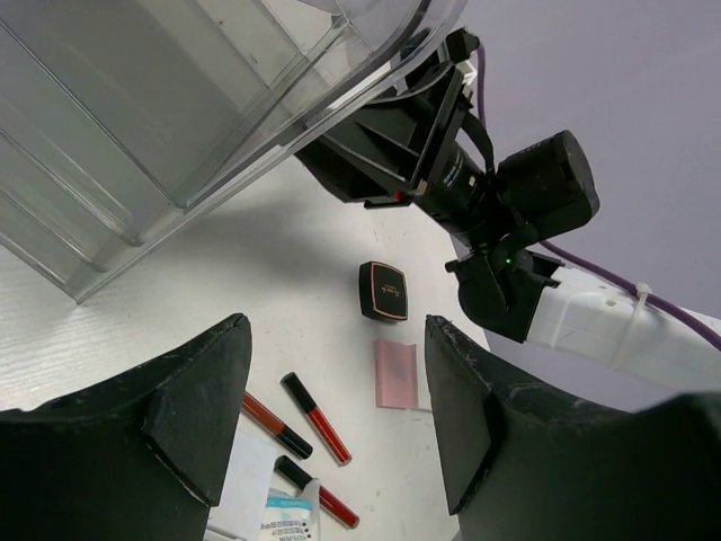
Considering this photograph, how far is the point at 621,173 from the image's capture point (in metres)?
0.597

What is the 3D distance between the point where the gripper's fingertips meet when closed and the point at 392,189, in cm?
16.1

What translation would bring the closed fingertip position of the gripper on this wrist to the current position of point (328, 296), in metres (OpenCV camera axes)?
(-0.020, 0.007, 0.323)

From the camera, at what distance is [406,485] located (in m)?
0.477

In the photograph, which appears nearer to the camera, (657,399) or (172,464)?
(172,464)

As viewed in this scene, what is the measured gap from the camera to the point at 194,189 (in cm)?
18.6

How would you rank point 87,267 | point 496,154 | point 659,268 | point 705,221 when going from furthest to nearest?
point 496,154, point 659,268, point 705,221, point 87,267

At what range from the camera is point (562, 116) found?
631mm

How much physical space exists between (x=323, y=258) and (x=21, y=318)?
277 mm

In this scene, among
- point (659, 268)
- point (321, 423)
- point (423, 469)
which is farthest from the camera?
point (659, 268)

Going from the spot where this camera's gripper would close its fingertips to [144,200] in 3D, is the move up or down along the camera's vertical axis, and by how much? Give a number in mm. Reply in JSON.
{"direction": "up", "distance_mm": 51}

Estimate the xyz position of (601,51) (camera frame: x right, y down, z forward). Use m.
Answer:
(0.335, -0.301, 0.588)

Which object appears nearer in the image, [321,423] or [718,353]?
[718,353]

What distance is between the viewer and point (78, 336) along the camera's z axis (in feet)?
0.959

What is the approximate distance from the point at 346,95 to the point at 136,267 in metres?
0.265

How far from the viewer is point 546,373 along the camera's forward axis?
0.708 metres

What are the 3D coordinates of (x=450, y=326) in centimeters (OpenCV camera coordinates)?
(2.9, 1.5, 13.0)

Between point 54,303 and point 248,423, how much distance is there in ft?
0.553

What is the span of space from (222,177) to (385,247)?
0.415 m

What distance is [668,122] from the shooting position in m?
0.557

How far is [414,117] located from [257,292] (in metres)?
0.209

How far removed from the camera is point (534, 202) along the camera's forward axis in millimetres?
329

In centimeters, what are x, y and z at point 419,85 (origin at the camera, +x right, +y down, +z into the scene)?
(4.6, -12.9, 29.9)

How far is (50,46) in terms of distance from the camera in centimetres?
15.8

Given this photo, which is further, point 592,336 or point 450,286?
point 450,286

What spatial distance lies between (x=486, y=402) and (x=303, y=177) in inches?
17.52

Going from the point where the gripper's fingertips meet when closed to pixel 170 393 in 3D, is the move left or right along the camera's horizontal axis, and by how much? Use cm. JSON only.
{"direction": "left", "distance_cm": 3.0}
